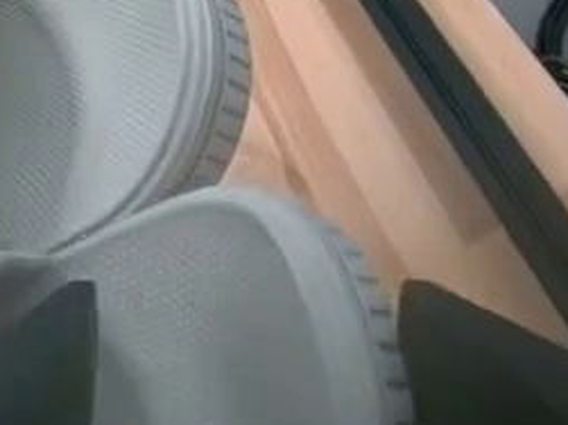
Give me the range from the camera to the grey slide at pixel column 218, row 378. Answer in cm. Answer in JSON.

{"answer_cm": 11.3}

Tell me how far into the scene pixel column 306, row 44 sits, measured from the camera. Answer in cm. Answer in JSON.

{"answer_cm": 34.7}

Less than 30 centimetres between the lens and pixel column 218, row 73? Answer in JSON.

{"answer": true}

